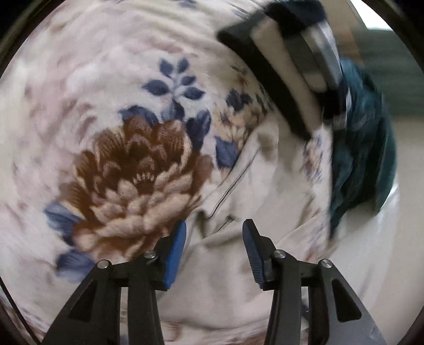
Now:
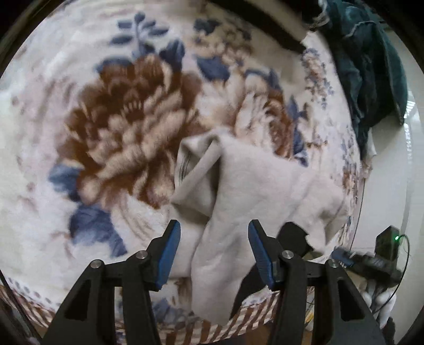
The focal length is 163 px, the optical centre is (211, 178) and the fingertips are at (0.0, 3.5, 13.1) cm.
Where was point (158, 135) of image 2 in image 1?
[160, 213]
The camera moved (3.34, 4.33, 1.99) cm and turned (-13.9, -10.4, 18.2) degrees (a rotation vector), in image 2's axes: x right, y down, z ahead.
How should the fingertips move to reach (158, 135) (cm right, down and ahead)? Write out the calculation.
In image 1: (160, 213)
Lens distortion: too large to triangulate
Depth by eye ≈ 13.7 cm
Right of the camera ≈ -4.8 cm
Down from the camera ≈ -3.8 cm
Offset = (right, down, depth) - fingertips = (-4.8, -3.8, 13.7) - (0.0, 3.5, 13.1) = (-4.8, -7.3, 0.6) cm
Is that point where the fingertips would close? no
